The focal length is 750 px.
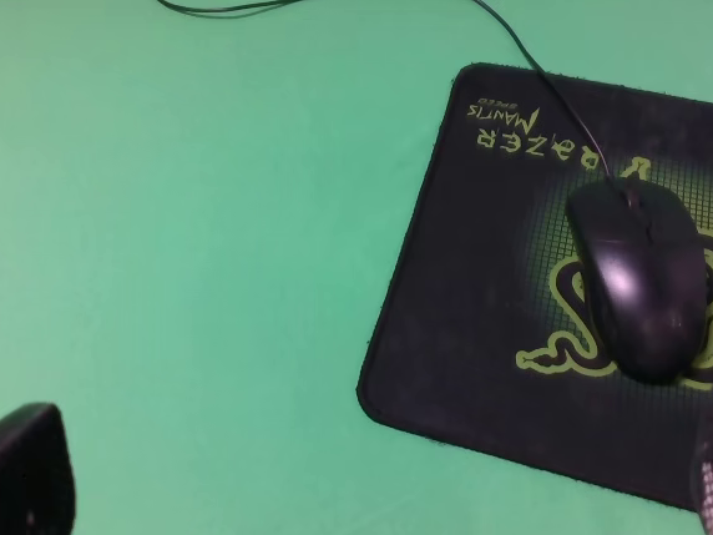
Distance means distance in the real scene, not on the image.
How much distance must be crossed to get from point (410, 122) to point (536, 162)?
80 millimetres

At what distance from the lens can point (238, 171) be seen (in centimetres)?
44.8

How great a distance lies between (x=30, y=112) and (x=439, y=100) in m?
0.256

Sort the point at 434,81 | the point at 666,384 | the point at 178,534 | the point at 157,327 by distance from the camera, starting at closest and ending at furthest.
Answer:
the point at 178,534 → the point at 666,384 → the point at 157,327 → the point at 434,81

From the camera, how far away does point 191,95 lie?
0.481 meters

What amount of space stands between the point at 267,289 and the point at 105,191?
0.394 feet

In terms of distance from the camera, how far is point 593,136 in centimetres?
45.1

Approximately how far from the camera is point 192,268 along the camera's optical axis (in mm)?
413

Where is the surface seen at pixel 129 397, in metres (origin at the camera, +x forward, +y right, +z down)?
(0.373, -0.112, 0.064)

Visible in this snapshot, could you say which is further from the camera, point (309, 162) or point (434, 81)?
point (434, 81)

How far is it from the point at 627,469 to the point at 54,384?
0.323 metres

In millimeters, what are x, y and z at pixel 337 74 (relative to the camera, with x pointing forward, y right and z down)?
(488, -12, -125)

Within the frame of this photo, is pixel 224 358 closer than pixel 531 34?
Yes

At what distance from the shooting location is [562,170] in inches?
17.25

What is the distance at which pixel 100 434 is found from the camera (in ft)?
0.336

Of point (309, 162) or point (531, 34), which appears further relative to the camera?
point (531, 34)

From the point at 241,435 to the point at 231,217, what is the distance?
12.9 centimetres

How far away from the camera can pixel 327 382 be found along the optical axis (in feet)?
1.233

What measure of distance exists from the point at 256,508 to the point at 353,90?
26.3cm

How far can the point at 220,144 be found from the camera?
45.9cm

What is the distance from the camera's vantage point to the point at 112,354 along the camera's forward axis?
15.22 inches

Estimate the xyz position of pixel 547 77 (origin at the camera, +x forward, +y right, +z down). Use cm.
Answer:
(47.8, 12.0, -11.9)

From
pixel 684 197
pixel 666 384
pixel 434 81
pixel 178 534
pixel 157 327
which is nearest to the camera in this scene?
pixel 178 534
